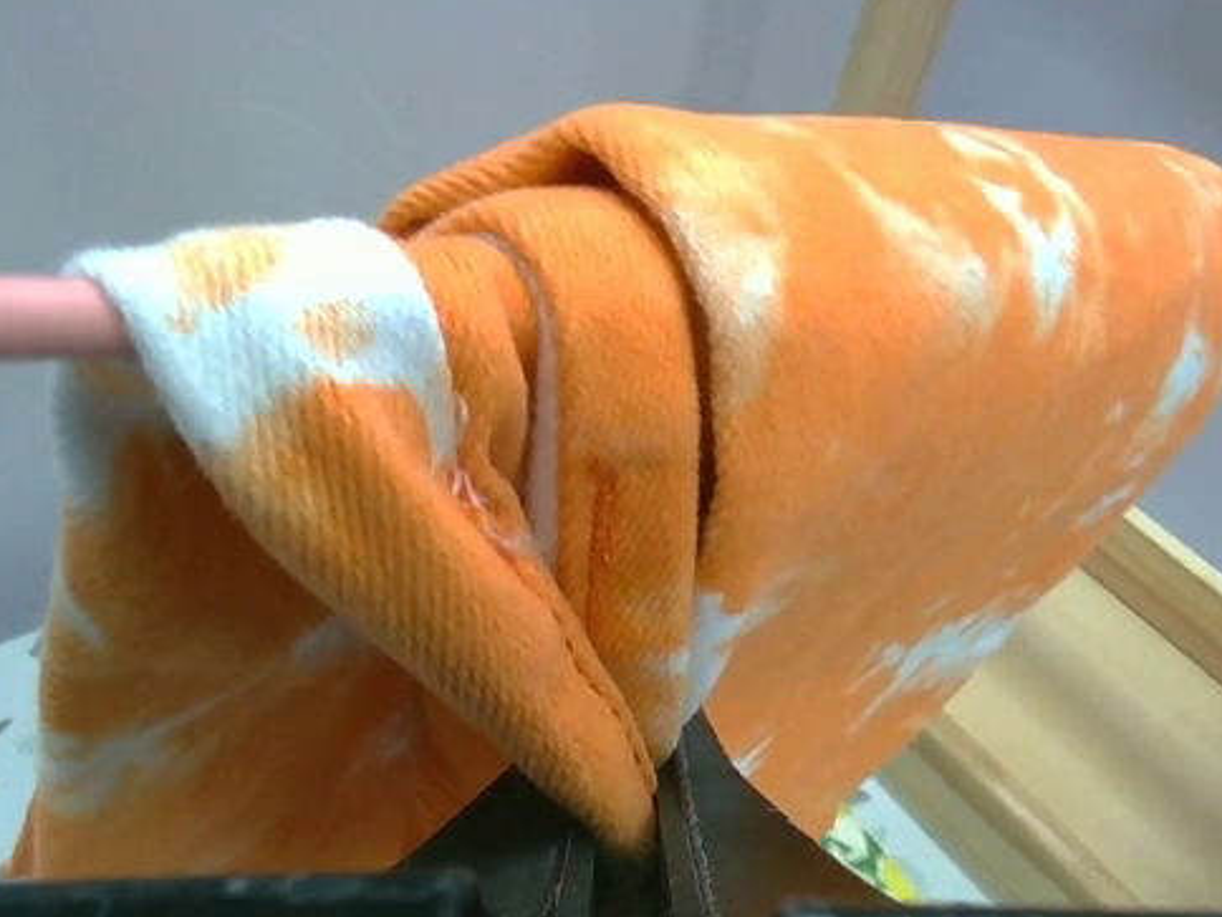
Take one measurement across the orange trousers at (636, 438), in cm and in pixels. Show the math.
Real span ≈ 7.4 cm
Edges: (628, 104), (646, 839)
Span in pixels = √((646 − 628)² + (839 − 104)²) = 735 px
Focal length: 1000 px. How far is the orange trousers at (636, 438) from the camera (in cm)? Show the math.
Depth = focal length × real span / span in pixels = 1000 × 7.4 / 735 = 10.1 cm
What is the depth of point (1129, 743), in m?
0.52
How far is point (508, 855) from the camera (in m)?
0.08
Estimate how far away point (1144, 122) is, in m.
0.56
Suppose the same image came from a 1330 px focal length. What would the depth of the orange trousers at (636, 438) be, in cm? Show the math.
Depth = focal length × real span / span in pixels = 1330 × 7.4 / 735 = 13.4 cm
